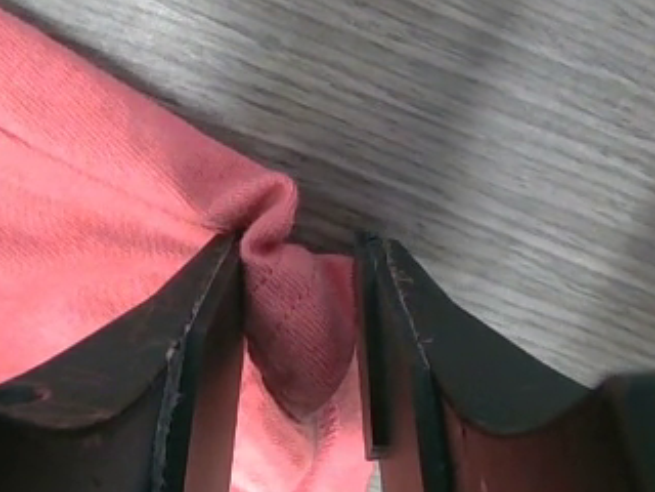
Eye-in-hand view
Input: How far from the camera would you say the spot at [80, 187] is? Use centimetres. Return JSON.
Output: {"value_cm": 14.2}
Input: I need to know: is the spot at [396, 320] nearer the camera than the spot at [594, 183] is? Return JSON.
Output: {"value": true}
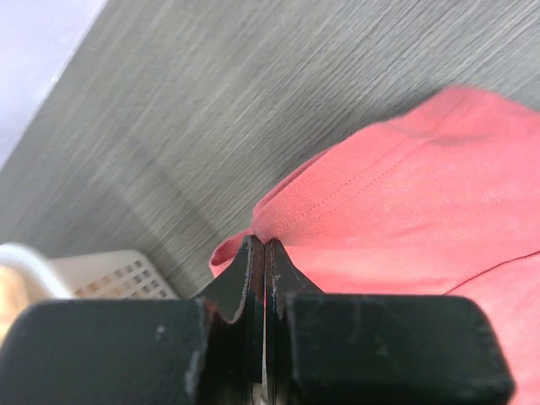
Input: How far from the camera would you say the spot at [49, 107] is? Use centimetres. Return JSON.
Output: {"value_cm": 28.8}
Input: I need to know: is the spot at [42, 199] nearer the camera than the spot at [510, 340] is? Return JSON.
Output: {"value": false}
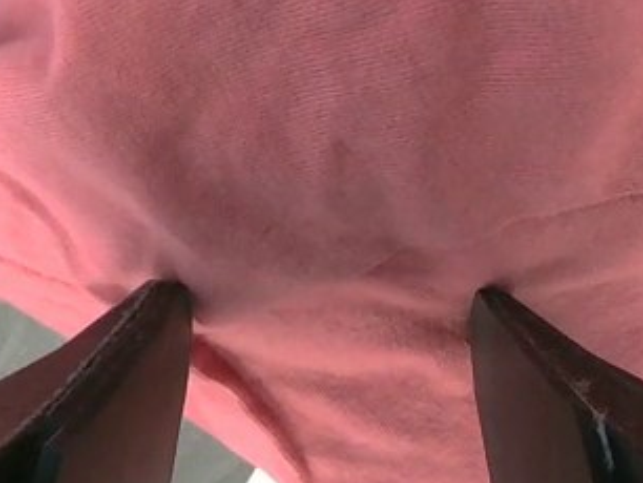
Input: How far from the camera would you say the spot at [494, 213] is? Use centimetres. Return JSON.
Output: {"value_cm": 12.8}
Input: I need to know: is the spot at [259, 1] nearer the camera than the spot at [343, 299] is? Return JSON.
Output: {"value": true}
